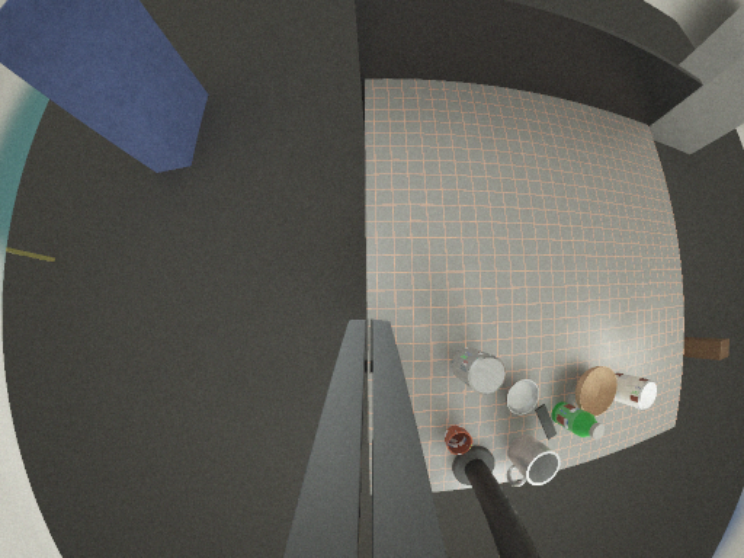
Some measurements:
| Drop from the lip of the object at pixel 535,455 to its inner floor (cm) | 9.8 |
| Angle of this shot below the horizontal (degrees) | 84 |
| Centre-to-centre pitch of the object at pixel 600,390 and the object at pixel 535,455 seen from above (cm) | 20.4 |
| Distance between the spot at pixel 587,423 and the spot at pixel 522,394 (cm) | 15.5 |
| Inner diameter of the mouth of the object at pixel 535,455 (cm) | 6.6 |
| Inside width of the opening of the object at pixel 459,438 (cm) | 4.5 |
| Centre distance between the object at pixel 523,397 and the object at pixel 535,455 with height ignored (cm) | 13.3 |
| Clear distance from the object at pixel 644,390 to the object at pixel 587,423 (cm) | 11.2 |
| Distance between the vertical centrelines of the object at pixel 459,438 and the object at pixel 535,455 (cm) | 17.1 |
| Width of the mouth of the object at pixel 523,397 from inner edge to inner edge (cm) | 7.1 |
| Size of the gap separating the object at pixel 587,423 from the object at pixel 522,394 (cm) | 6.5 |
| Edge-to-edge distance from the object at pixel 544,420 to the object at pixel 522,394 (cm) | 2.5 |
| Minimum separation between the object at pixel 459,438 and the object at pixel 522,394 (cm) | 9.5 |
